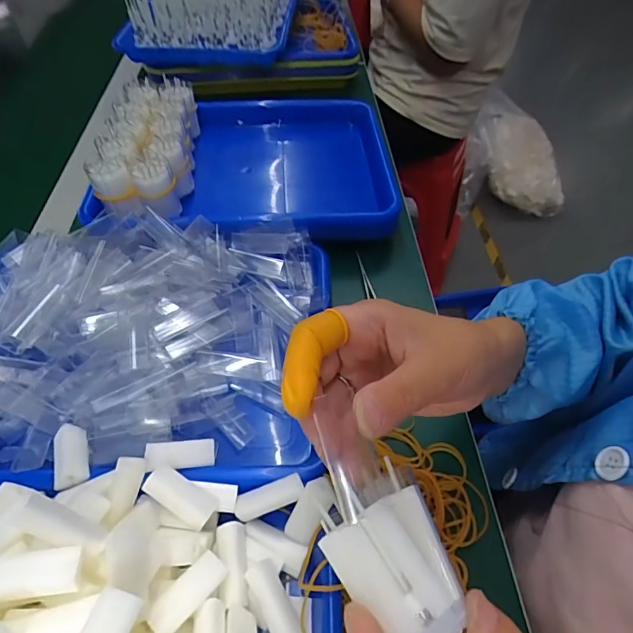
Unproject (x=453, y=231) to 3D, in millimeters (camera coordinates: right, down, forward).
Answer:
(448, -278, 1427)

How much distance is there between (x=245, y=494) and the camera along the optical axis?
0.980 ft

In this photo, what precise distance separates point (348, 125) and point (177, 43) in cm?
30.7

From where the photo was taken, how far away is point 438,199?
1.267 metres

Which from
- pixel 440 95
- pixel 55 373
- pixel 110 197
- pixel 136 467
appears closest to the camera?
pixel 136 467

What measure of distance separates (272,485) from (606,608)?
19.7 centimetres

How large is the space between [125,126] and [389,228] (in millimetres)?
314

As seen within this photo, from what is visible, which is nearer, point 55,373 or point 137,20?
point 55,373

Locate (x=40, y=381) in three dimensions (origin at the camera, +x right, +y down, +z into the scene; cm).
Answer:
(-21.5, 5.1, 34.1)

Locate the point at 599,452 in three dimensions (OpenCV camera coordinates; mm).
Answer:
(169, 81, 261)

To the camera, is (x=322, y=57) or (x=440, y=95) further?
(x=440, y=95)

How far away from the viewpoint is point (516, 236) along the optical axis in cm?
165.9

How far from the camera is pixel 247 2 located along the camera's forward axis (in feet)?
2.484

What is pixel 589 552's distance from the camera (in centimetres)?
24.9

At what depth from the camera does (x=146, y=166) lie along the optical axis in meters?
0.435

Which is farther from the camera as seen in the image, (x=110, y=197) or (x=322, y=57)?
(x=322, y=57)

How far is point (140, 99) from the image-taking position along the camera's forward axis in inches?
20.88

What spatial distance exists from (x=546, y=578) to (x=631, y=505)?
8.7 centimetres

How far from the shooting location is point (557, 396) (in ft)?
0.953

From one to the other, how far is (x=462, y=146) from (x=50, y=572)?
3.913 feet

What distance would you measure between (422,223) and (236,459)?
1141 millimetres

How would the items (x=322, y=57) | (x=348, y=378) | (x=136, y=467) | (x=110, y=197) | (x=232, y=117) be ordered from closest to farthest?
(x=348, y=378)
(x=136, y=467)
(x=110, y=197)
(x=232, y=117)
(x=322, y=57)

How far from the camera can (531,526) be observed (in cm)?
35.0
